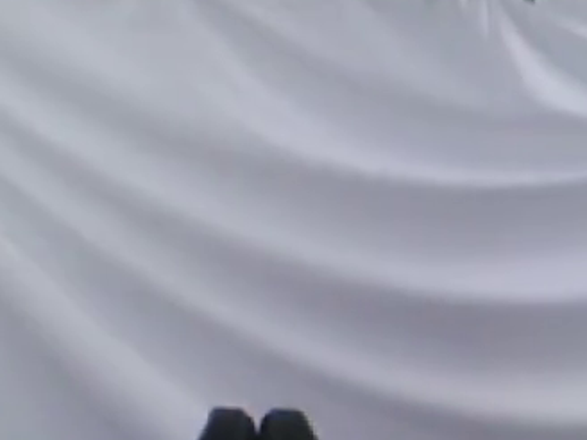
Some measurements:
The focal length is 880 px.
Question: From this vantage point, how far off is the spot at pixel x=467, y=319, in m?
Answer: 1.191m

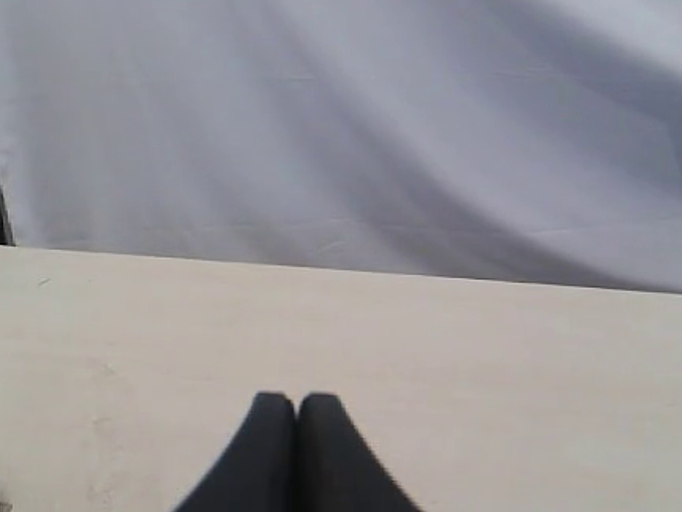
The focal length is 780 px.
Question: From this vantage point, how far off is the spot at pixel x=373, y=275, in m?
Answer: 0.713m

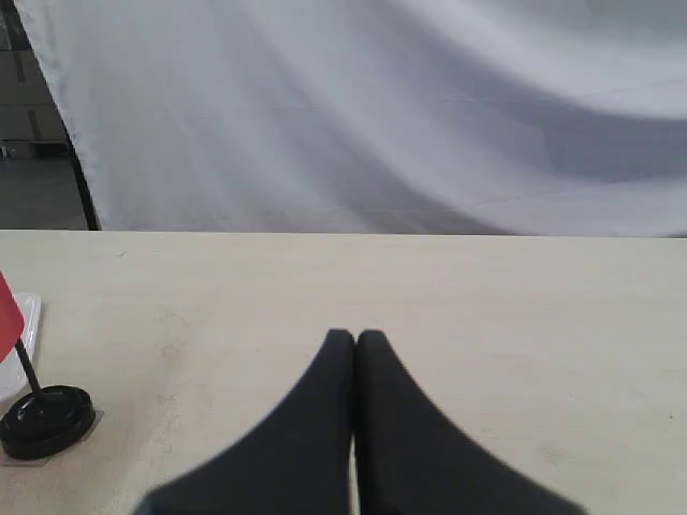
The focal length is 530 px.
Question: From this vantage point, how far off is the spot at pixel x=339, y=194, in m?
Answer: 1.197m

